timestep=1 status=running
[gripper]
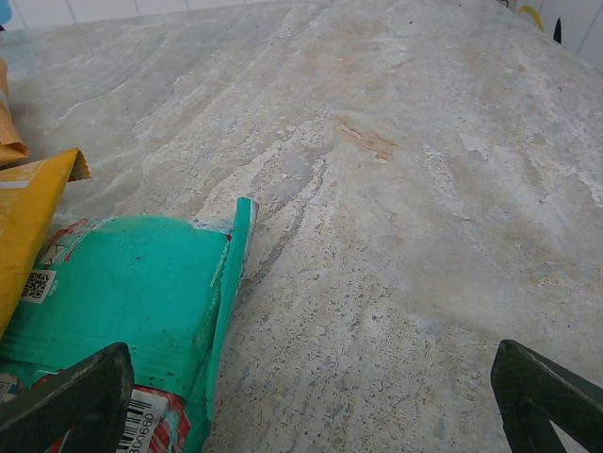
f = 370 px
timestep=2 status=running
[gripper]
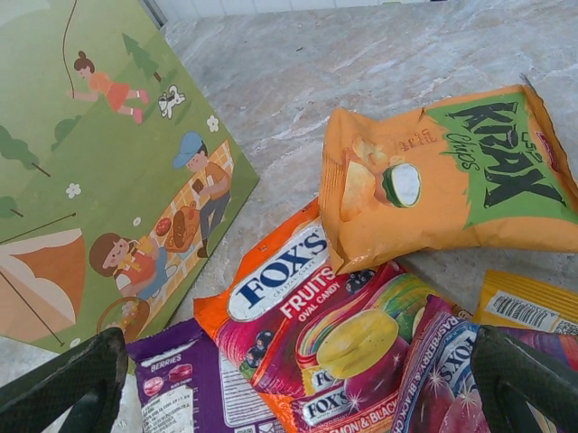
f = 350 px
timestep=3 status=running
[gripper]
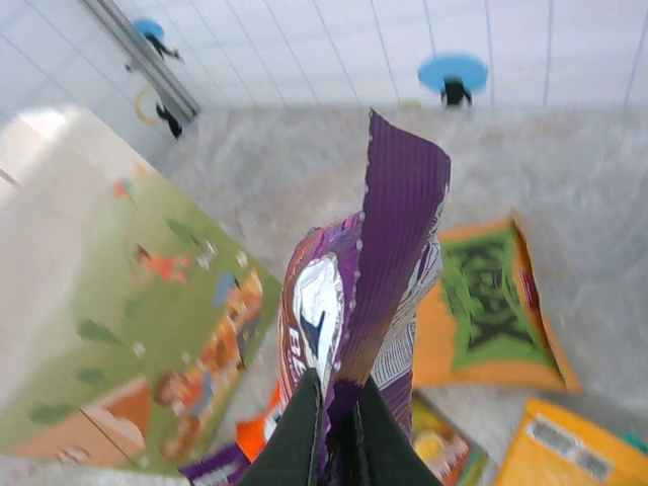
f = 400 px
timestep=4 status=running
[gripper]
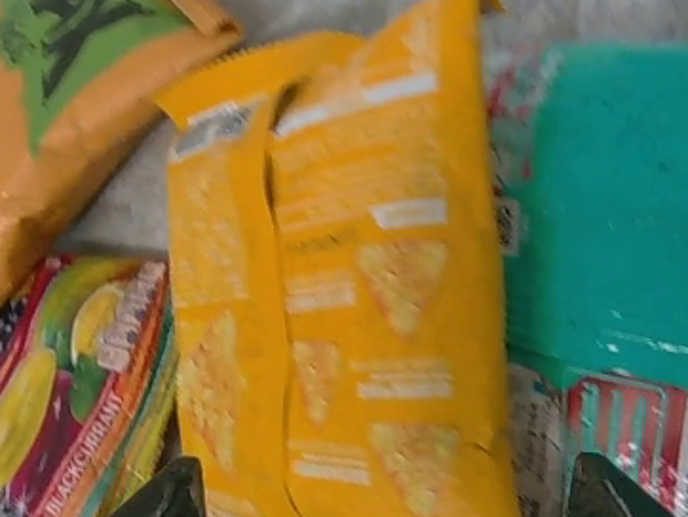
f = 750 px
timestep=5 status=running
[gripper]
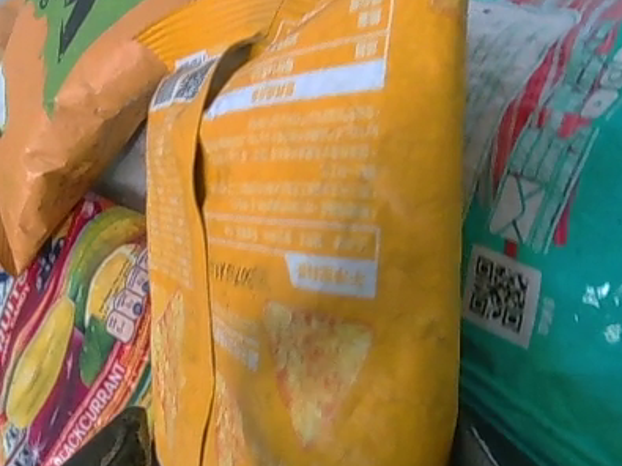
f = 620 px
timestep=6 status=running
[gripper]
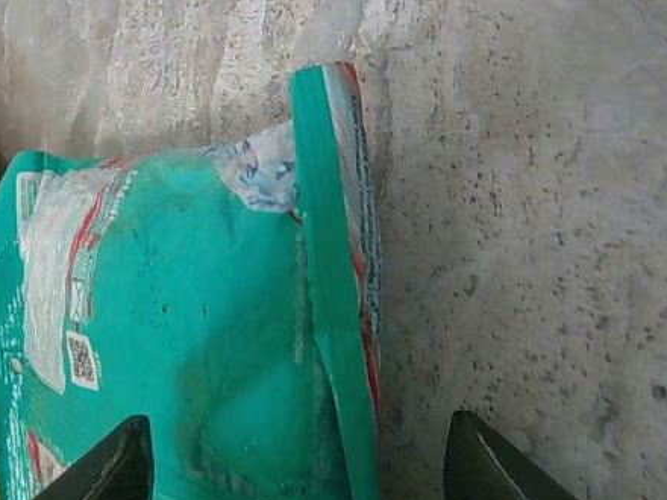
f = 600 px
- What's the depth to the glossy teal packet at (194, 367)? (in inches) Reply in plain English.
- Measured from the camera, the glossy teal packet at (194, 367) is 3.8 inches away.
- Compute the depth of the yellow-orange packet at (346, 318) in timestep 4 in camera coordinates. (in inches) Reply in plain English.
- The photo places the yellow-orange packet at (346, 318) in timestep 4 at a depth of 6.3 inches.
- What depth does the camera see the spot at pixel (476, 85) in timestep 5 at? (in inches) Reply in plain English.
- The camera is separated from the spot at pixel (476, 85) in timestep 5 by 3.9 inches.
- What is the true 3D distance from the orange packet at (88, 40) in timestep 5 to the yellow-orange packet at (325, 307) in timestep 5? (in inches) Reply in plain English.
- A string stretched from the orange packet at (88, 40) in timestep 5 to the yellow-orange packet at (325, 307) in timestep 5 would measure 5.8 inches.
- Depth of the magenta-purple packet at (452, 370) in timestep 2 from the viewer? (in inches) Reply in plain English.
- Relative to the camera, the magenta-purple packet at (452, 370) in timestep 2 sits at a depth of 6.0 inches.
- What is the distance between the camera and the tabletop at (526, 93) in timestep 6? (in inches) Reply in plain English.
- The photo places the tabletop at (526, 93) in timestep 6 at a depth of 3.7 inches.
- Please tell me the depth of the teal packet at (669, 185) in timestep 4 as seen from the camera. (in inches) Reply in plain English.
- The depth at the teal packet at (669, 185) in timestep 4 is 5.4 inches.
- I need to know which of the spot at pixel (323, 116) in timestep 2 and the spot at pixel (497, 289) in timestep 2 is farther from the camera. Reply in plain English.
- Between the spot at pixel (323, 116) in timestep 2 and the spot at pixel (497, 289) in timestep 2, the object deeper in the scene is the spot at pixel (323, 116) in timestep 2.
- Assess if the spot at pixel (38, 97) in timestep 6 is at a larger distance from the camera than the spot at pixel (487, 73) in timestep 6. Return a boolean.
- true
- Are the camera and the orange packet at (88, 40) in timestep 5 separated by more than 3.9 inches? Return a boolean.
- true
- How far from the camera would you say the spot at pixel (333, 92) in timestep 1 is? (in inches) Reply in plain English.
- The spot at pixel (333, 92) in timestep 1 lies at roughly 10.5 inches from the camera.
